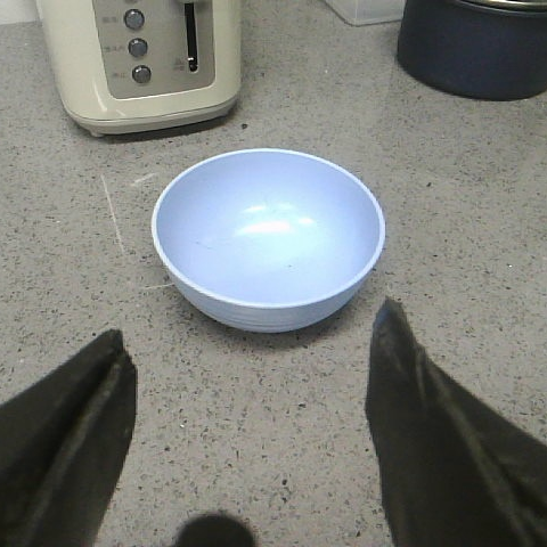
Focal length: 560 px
Input: Measured side to side, is the blue bowl larger than 300 millimetres?
Output: Nope
